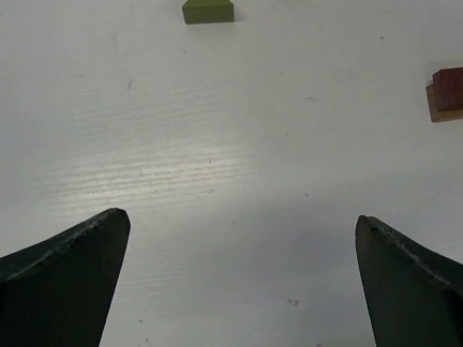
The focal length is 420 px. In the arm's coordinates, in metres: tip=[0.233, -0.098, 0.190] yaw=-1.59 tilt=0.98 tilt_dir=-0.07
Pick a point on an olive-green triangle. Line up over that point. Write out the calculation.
Olive-green triangle: at (207, 5)
Going straight down, the gripper lands at: (231, 218)
Error right in the picture ≈ -0.021 m
Error up in the picture ≈ 0.155 m
Picture right, in the arm's axes = (cos(yaw), sin(yaw)) = (cos(-1.59), sin(-1.59)) = (-0.019, -1.000)
Picture up, in the arm's axes = (-sin(yaw), cos(yaw)) = (1.000, -0.019)
Move = error right × picture right + error up × picture up = -0.021 × (-0.019, -1.000) + 0.155 × (1.000, -0.019) = (0.155, 0.018) m
Goal = tip + move = (0.233, -0.098) + (0.155, 0.018) = (0.388, -0.080) m
Length of the move = √(0.155² + 0.018²) = 0.156 m
Lined up before the move (within 0.02 m)? 0.156 ≥ 0.02, so no
